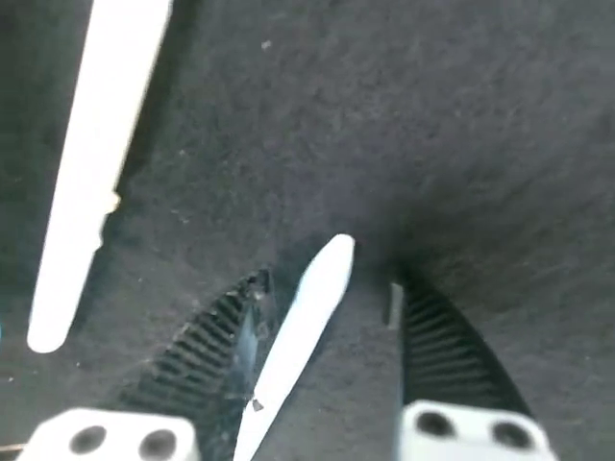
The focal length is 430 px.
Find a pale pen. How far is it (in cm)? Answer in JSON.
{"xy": [306, 312], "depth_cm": 13.0}
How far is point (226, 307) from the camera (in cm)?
11.4
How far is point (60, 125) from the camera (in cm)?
11.1
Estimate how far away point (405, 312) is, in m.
0.109
